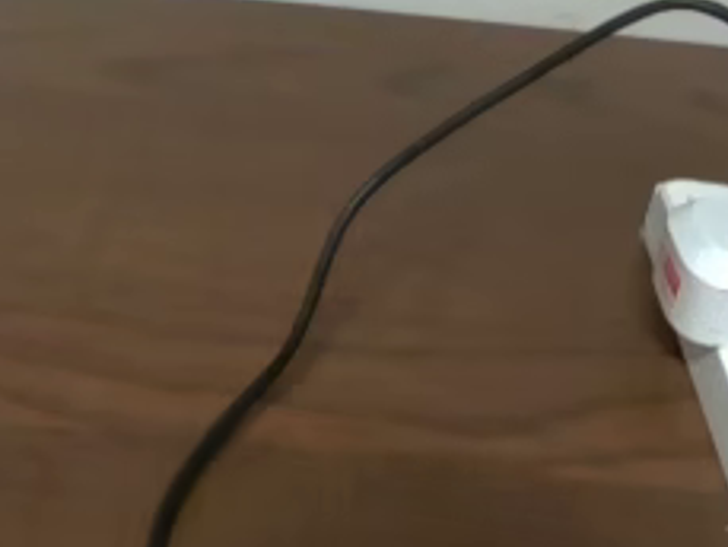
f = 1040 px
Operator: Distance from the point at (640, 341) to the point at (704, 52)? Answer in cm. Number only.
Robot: 28.0
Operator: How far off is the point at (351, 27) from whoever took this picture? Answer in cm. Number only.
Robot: 57.8
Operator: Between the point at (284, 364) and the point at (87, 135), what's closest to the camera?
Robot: point at (284, 364)
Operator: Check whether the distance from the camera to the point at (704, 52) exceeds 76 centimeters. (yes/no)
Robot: no
